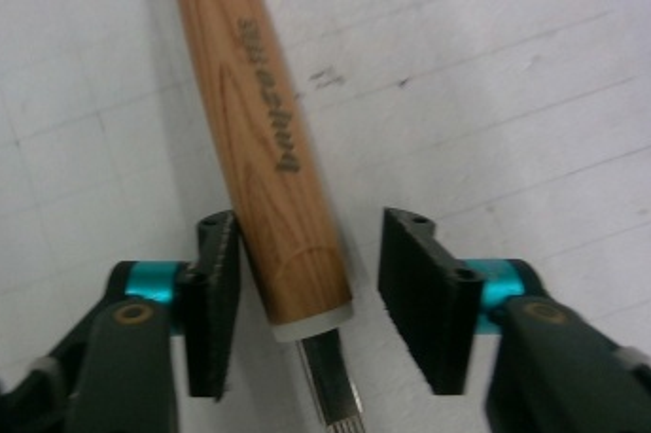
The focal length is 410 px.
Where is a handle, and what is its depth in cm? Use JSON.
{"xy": [243, 72], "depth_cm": 9.4}
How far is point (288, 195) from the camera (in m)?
0.090
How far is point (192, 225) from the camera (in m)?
0.114
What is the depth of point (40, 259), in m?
0.115
